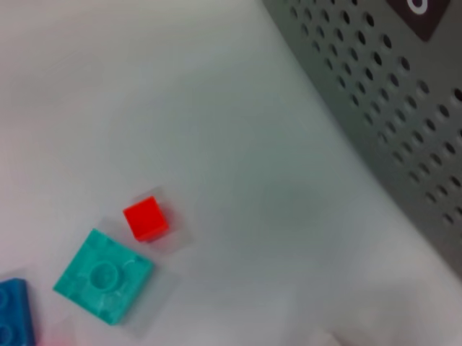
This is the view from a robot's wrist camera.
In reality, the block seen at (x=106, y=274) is 3.3 centimeters wide.
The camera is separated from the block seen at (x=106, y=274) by 19.6 centimeters.
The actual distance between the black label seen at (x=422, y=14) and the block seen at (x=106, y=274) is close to 15.9 centimeters.
